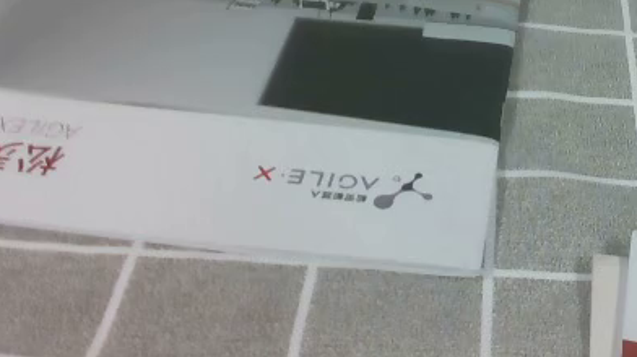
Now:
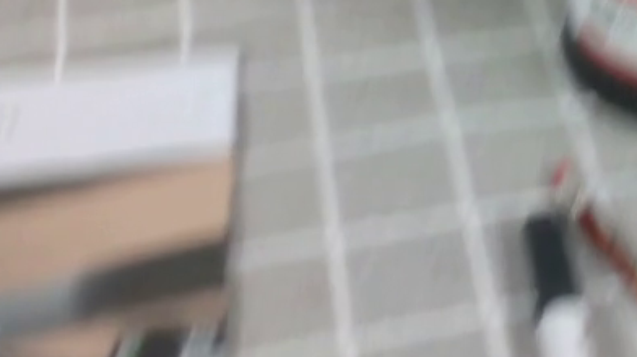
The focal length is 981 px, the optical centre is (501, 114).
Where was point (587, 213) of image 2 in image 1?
out of view
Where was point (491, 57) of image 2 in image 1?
out of view
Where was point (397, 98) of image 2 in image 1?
out of view
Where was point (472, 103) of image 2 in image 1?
out of view
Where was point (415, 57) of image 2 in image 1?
out of view
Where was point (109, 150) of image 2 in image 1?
out of view
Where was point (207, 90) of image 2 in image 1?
out of view
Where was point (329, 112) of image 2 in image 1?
out of view
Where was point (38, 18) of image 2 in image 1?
out of view
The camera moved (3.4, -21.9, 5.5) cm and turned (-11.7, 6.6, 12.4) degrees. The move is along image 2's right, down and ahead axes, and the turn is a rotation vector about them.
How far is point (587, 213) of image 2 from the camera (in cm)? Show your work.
Same point in image 1: out of view, so can't triangulate
Depth by eye ~ 36.0 cm
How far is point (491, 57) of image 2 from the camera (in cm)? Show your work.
Same point in image 1: out of view, so can't triangulate
Depth by eye ~ 41.2 cm
